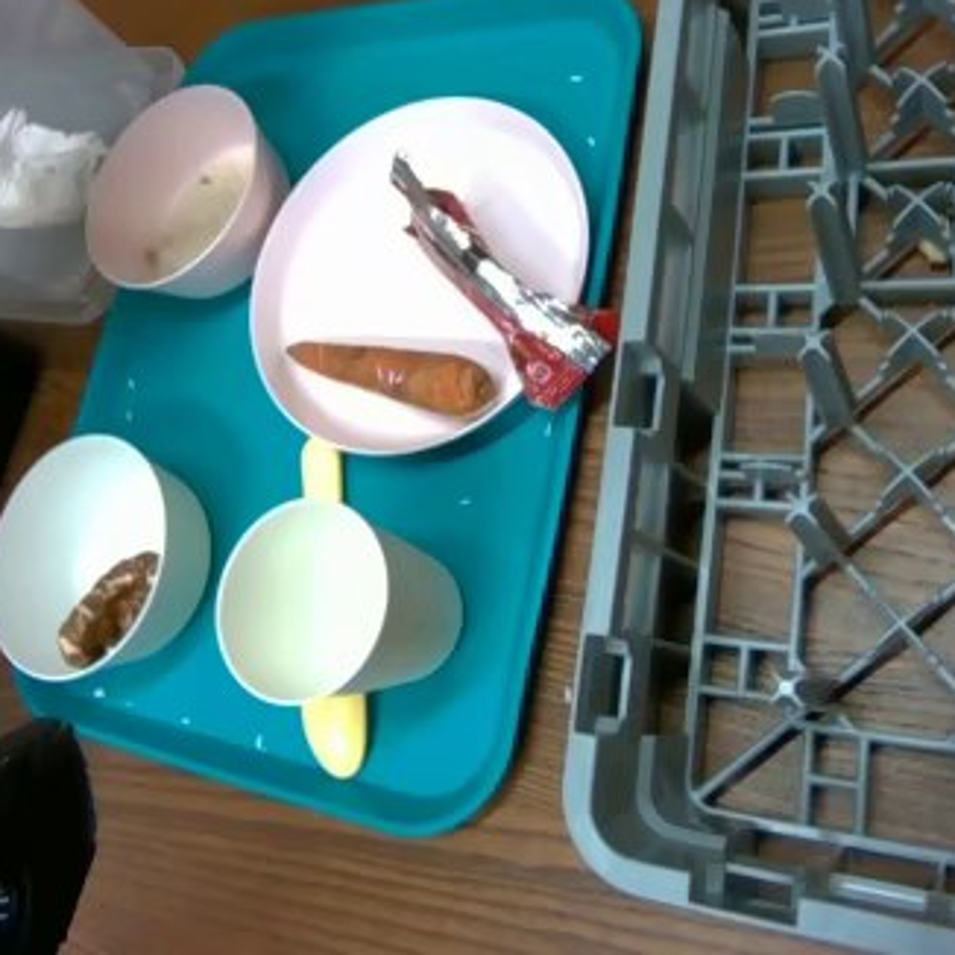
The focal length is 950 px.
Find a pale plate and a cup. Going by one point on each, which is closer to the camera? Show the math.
Pale plate: pixel (350, 282), depth ≈ 49.5 cm
Cup: pixel (335, 602), depth ≈ 36.9 cm
Compare the depths: 36.9 < 49.5
Closer to the camera: cup
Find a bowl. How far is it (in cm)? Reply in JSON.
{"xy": [101, 511], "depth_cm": 50.1}
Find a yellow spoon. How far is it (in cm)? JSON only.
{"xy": [335, 733], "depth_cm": 41.7}
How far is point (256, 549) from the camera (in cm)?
37.0
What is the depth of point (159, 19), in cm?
63.5
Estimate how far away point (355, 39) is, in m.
0.544
